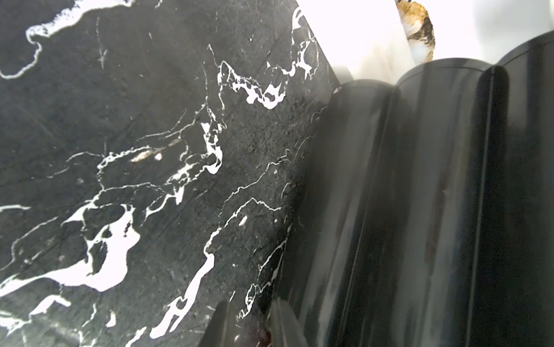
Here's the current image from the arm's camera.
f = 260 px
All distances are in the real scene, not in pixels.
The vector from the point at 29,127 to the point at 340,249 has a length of 17.3 cm.
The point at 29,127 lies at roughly 10.4 cm from the camera.
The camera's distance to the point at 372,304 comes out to 15.1 cm.
